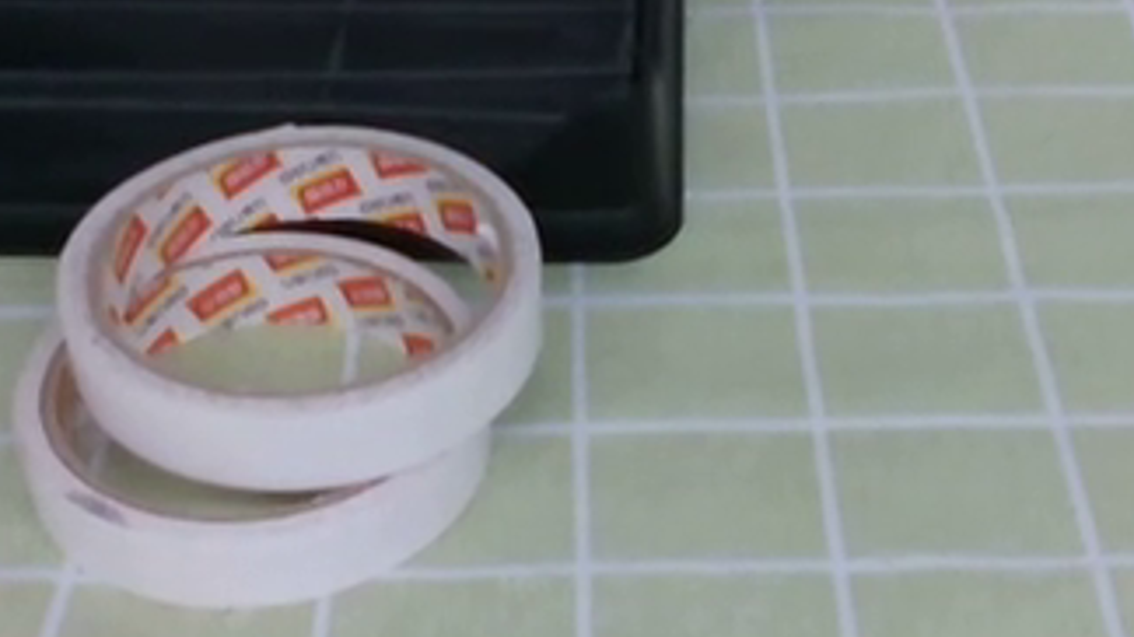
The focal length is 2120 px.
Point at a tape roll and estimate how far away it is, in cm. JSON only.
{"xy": [127, 292], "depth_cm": 42.7}
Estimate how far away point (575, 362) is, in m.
0.45
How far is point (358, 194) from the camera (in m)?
0.45
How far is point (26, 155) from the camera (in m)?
0.47
